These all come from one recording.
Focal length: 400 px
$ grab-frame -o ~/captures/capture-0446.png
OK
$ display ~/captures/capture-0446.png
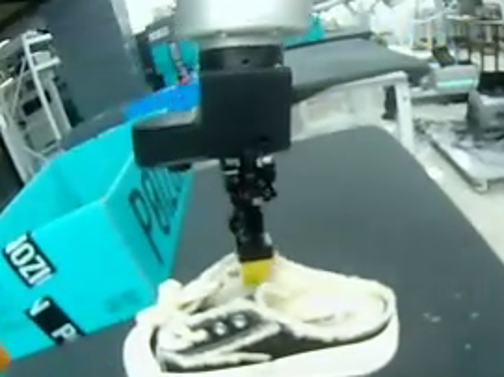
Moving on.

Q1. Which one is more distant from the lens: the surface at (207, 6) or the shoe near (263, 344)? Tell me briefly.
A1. The shoe near (263, 344) is deeper.

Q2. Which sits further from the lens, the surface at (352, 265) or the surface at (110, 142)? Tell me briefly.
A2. The surface at (110, 142) lies farther out.

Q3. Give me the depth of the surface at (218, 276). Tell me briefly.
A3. Close to 334 mm.

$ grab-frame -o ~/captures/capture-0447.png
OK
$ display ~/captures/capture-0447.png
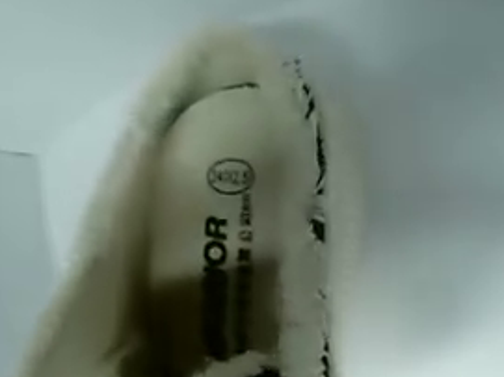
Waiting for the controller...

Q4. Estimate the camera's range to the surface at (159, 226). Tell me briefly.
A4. The depth is 128 mm.

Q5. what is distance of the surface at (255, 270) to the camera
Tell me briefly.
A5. The camera is 117 mm from the surface at (255, 270).

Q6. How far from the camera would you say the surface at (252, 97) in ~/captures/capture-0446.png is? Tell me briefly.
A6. Estimated at 259 mm.

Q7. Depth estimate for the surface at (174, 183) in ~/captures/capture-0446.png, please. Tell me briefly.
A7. It's 659 mm away.

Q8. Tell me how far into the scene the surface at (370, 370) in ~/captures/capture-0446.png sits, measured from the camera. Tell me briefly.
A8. The surface at (370, 370) in ~/captures/capture-0446.png sits about 291 mm away.

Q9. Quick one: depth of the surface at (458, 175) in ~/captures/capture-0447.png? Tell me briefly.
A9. About 128 mm from the camera.

